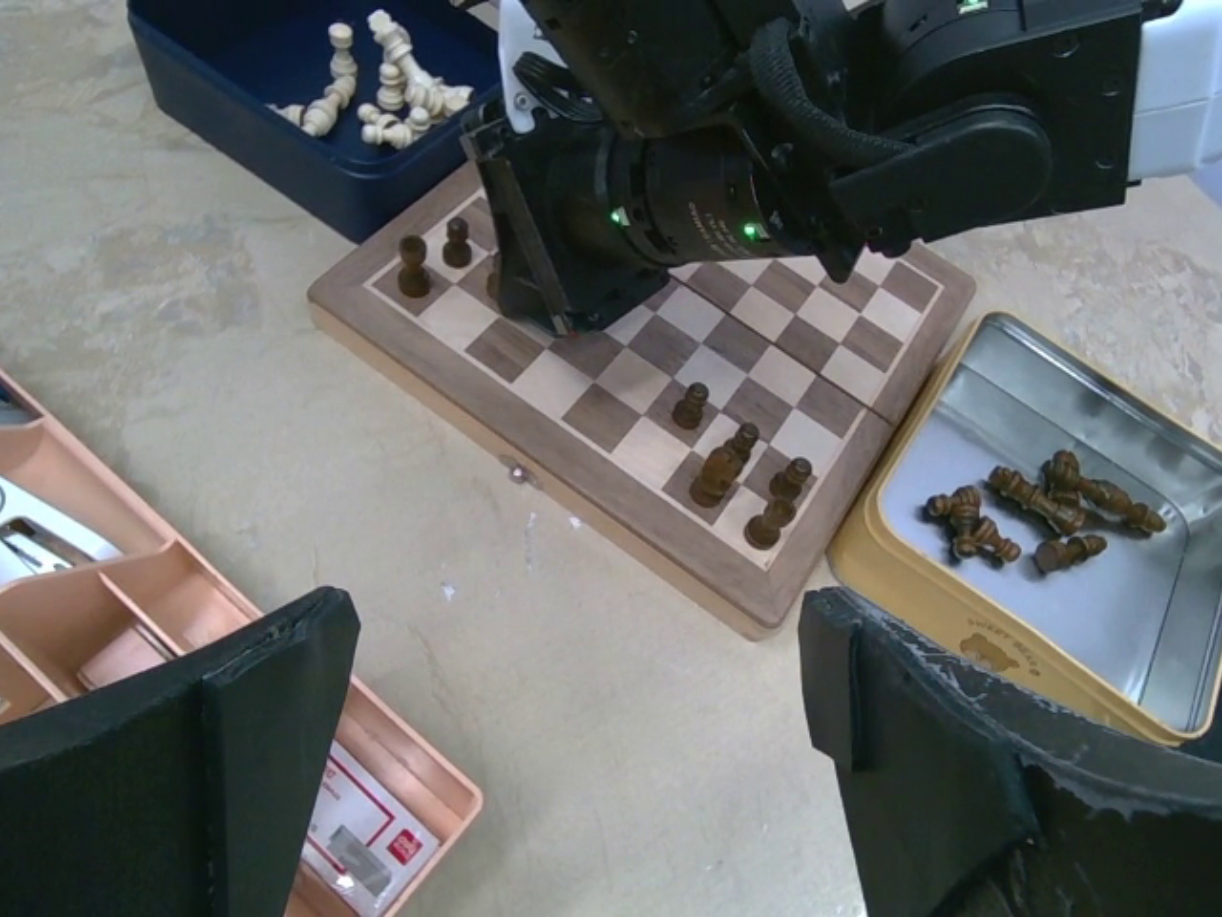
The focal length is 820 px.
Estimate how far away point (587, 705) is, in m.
0.372
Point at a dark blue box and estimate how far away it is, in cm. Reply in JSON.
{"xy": [233, 52], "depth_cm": 51.0}
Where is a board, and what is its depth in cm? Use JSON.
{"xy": [806, 348], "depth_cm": 46.5}
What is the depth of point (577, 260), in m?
0.335
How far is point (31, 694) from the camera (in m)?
0.301
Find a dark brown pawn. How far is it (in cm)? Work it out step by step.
Location: (413, 249)
Endpoints: (414, 235), (414, 297)
Size in the image = 297 - 235 = 62 px
True size: about 3.2 cm
Depth = focal length * true size / size in the image = 820 * 3.2 / 62 = 42.3 cm
